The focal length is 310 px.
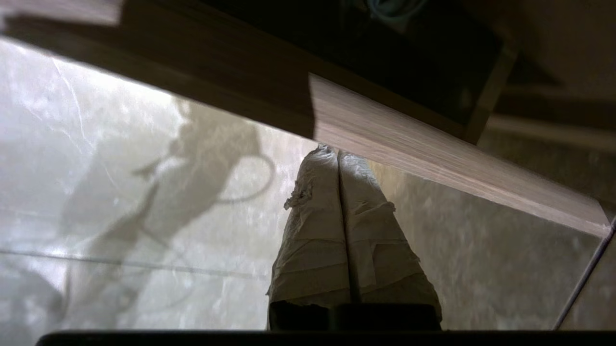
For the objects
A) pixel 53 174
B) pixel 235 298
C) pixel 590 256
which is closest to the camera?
pixel 590 256

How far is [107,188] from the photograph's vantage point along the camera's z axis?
1.637 ft

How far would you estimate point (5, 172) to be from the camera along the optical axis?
0.44m

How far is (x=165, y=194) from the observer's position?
0.54m

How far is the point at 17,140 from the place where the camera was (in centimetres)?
43.5

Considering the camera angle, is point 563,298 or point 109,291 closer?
point 563,298

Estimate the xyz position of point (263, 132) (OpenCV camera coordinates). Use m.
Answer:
(-0.088, -0.074, 0.577)

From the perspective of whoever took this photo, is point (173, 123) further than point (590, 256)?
Yes

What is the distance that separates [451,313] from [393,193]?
181 mm

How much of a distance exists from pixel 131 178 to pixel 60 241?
0.15 meters

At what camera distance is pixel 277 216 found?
25.22 inches

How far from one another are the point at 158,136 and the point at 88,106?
0.10 metres

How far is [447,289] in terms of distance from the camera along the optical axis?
0.33m

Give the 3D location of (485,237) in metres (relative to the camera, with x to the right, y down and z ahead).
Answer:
(0.177, 0.066, 0.312)

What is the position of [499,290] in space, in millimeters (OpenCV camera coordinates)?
(176, 110, 287)

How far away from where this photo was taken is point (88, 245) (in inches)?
20.11

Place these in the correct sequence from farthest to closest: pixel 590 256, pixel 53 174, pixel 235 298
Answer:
pixel 235 298 → pixel 53 174 → pixel 590 256

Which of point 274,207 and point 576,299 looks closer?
point 576,299

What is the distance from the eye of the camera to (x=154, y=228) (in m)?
0.55

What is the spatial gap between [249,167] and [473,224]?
1.289 feet

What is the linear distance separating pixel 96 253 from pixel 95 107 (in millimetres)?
245

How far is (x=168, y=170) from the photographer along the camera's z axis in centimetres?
53.0

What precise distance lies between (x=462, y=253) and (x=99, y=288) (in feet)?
1.92
